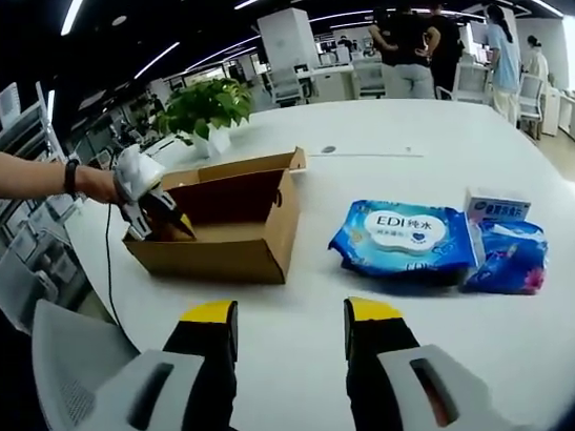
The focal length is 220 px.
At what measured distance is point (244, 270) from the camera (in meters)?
0.28

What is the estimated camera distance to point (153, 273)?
363 mm

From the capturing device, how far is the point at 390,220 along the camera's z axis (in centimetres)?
26.8

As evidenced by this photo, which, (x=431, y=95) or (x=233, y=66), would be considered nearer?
(x=431, y=95)

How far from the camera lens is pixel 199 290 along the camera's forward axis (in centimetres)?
31.1

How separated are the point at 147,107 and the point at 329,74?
5031mm

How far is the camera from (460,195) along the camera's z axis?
0.30m

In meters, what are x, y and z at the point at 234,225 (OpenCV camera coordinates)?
(-0.099, 0.019, 0.411)

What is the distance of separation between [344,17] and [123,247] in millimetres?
6341

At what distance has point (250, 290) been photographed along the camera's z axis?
0.953ft

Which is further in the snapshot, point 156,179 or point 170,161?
point 170,161

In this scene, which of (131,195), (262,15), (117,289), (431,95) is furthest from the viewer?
(262,15)

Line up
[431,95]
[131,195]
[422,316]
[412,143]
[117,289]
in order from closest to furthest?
[422,316] < [131,195] < [117,289] < [412,143] < [431,95]

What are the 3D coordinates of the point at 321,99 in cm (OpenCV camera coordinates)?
(48.4, -166.9, 286.2)

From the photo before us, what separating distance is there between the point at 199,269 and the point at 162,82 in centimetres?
668.5

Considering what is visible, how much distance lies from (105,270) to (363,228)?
58.8 centimetres

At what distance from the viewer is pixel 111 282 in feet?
1.22

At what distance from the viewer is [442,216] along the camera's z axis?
0.800 feet

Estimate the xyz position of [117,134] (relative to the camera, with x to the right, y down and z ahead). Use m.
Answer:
(-4.490, -2.065, 4.263)

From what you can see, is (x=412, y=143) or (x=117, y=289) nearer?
(x=117, y=289)

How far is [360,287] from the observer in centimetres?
25.1

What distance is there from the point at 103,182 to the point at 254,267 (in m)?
0.28

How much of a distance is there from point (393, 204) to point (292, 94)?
3272 millimetres
